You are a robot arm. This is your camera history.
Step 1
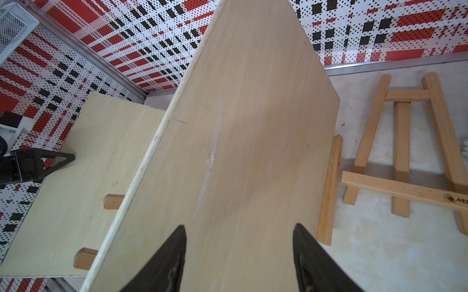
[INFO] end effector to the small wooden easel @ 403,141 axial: 8.9 in.
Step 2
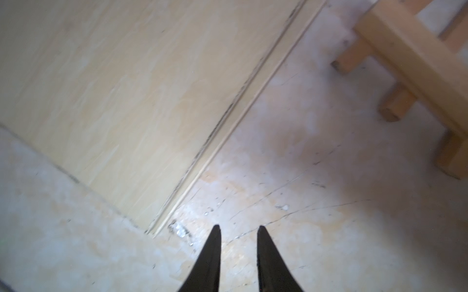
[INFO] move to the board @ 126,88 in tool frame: Left 4.6 in, then up 2.3 in, then forward 4.5 in.
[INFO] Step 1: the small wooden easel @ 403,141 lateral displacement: Right 12.7 in.
